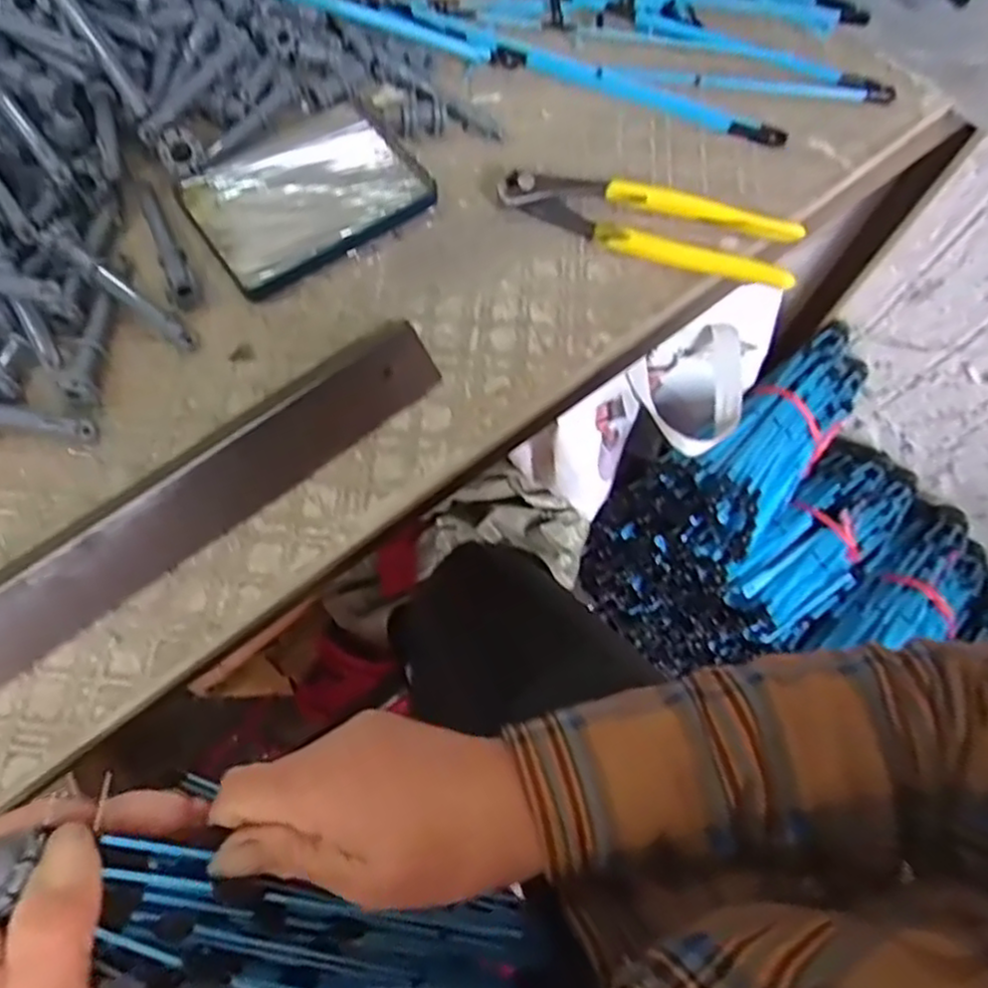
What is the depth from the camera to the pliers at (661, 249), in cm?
39.6
